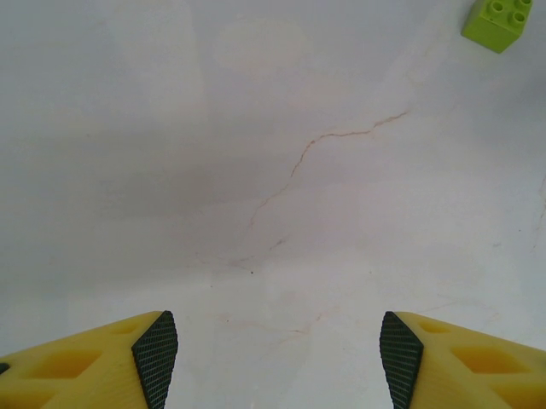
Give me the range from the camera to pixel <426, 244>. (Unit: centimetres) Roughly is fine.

20 cm

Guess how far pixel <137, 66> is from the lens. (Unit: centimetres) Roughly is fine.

21 cm

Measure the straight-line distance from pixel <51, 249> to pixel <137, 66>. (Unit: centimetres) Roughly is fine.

12 cm

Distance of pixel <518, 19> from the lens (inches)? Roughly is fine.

9 in

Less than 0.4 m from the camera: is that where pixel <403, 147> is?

yes

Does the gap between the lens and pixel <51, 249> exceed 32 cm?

no

